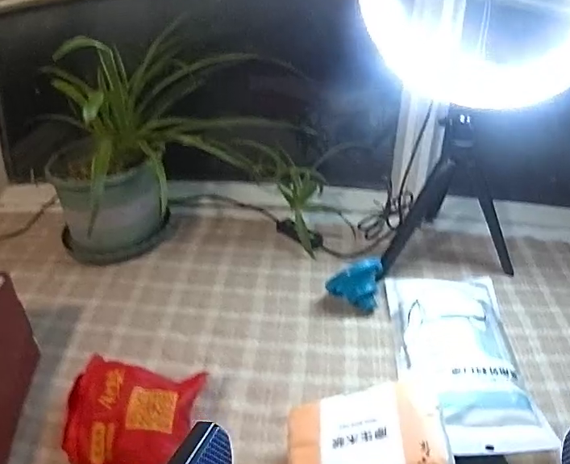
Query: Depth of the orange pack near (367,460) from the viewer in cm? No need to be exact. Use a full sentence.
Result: In camera coordinates, the orange pack near (367,460) has a depth of 28 centimeters.
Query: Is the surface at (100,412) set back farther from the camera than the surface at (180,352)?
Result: no
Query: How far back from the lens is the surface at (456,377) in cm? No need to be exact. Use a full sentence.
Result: From the viewpoint of this photo, the surface at (456,377) is 39 centimeters away.
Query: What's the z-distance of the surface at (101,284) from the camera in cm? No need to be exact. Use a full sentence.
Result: Judging by eye, the surface at (101,284) is 55 centimeters from the camera.
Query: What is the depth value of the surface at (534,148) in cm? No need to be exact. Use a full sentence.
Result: The scene depth at the surface at (534,148) is 63 centimeters.
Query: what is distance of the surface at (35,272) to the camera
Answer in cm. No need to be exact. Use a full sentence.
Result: Measured from the camera, the surface at (35,272) is 58 centimeters away.
